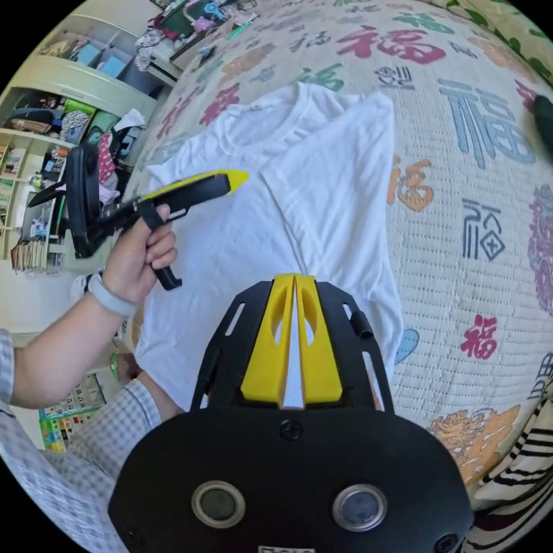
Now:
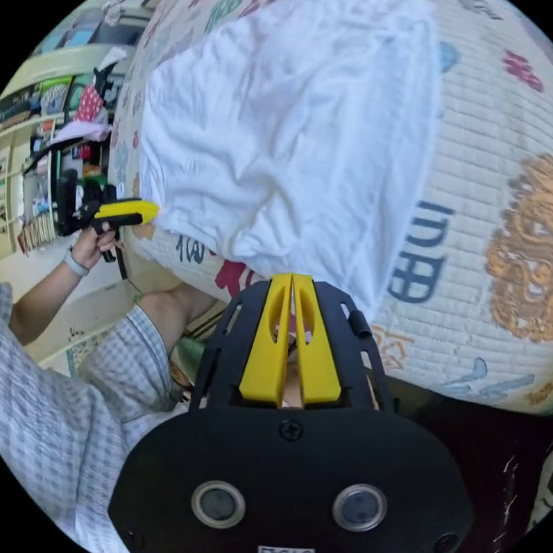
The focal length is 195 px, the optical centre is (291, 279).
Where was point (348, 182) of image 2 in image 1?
hidden
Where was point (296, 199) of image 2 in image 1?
hidden
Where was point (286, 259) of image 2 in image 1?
hidden
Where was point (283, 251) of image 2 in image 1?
hidden
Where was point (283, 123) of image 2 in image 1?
hidden
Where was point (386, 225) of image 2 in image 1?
hidden
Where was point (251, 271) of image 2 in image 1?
hidden
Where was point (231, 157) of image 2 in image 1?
hidden
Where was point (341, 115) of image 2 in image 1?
hidden
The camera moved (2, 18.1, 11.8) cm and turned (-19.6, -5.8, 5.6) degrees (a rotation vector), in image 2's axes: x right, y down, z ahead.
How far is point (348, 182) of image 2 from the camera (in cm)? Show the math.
Match in image 1: hidden, so can't triangulate
Depth by eye ≈ 14.8 cm
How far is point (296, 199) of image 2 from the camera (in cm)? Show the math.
Match in image 1: hidden, so can't triangulate
Depth by eye ≈ 17.7 cm
